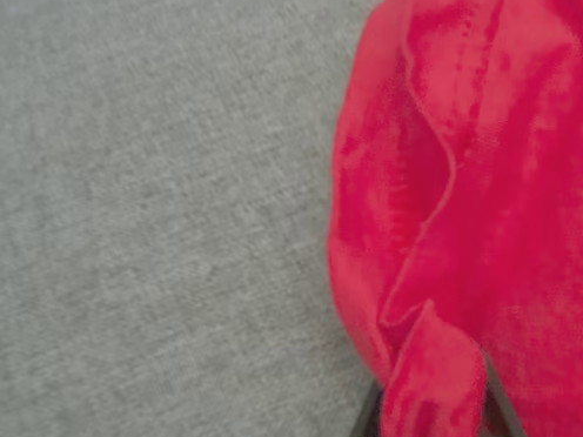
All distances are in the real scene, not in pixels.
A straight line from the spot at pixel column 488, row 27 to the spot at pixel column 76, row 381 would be 98mm long.
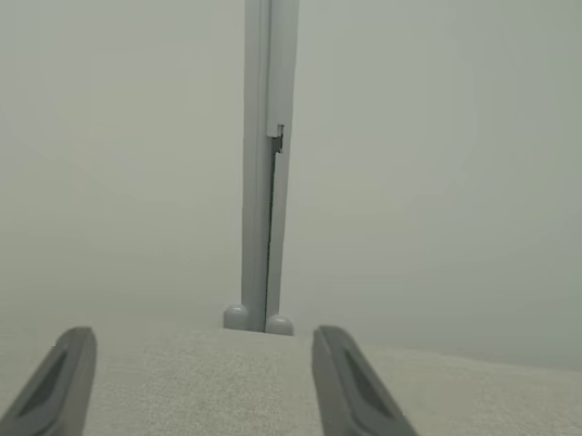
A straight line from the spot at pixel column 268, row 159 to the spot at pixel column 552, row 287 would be 378mm long.
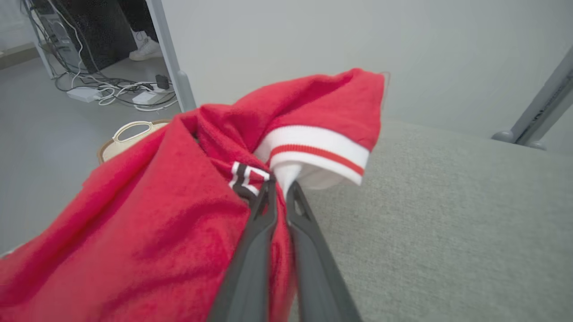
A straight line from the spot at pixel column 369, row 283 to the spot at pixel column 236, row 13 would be 670mm long.
